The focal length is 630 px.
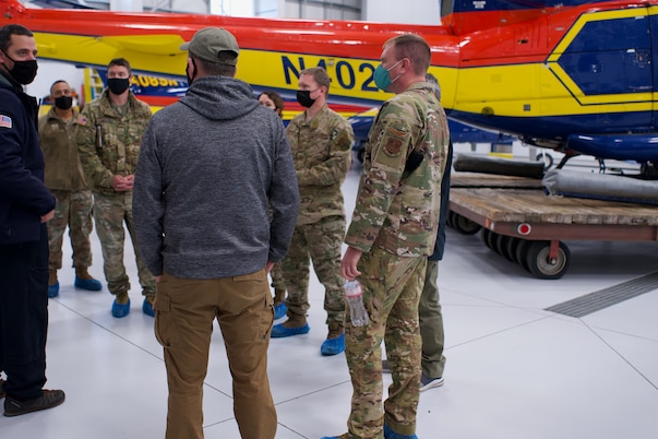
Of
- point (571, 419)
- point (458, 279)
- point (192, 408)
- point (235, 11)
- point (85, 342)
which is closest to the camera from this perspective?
point (192, 408)

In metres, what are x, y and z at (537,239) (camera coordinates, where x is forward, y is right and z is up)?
(5.53, 1.82, -0.17)

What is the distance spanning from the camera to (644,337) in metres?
4.21

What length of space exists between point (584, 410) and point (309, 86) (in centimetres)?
231

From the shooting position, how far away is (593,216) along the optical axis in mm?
5343

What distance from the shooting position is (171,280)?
2195 millimetres

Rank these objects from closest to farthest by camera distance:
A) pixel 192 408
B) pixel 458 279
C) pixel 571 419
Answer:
pixel 192 408, pixel 571 419, pixel 458 279

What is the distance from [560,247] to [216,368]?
138 inches

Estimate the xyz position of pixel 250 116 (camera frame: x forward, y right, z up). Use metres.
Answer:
(2.19, -0.28, 0.36)

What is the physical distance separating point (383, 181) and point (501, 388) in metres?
1.62

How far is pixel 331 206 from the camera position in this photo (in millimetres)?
3819

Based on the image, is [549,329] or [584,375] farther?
[549,329]

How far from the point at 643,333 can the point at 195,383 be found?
3.31 metres

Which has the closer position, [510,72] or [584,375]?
[584,375]

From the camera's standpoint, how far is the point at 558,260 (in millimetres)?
5692

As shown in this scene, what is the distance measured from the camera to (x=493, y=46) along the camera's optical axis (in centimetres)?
622

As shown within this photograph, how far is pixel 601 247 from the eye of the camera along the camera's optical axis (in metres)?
7.16

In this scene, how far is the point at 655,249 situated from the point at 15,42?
680cm

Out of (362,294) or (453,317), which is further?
(453,317)

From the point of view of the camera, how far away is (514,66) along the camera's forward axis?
617 centimetres

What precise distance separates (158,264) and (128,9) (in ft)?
56.2

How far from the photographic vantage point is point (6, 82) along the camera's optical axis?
279 cm

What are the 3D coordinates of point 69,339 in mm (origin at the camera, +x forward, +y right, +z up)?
(3966, -1647, -756)
